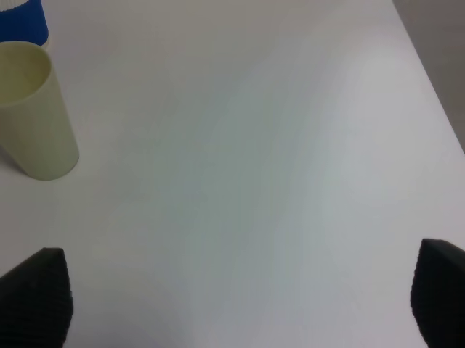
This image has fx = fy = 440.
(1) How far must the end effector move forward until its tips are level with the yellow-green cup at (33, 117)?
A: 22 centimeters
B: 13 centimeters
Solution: A: 22 centimeters
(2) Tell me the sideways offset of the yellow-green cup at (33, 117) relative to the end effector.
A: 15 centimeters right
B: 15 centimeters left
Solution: B: 15 centimeters left
